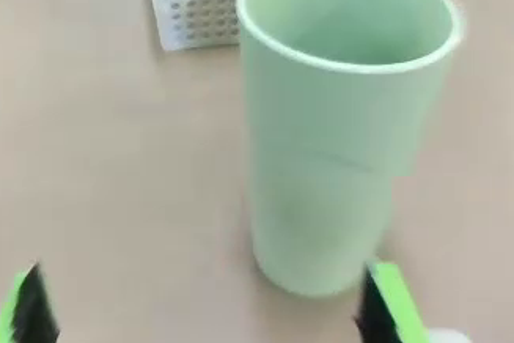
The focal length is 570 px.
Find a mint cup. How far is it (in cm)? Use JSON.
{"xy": [349, 40], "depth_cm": 26.1}
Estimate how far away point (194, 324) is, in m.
0.281
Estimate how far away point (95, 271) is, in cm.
30.9
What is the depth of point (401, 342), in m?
0.099
